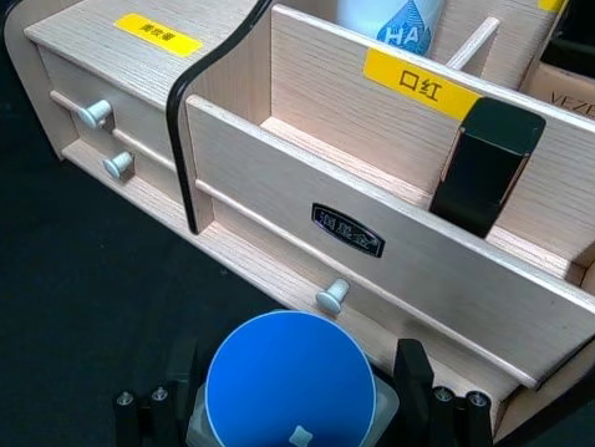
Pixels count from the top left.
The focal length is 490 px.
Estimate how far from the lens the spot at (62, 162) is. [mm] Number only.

287

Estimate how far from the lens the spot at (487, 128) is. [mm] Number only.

135

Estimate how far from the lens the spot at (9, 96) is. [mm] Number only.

324

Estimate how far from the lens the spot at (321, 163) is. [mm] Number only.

169

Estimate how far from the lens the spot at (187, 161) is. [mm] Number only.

210

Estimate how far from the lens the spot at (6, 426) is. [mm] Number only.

196

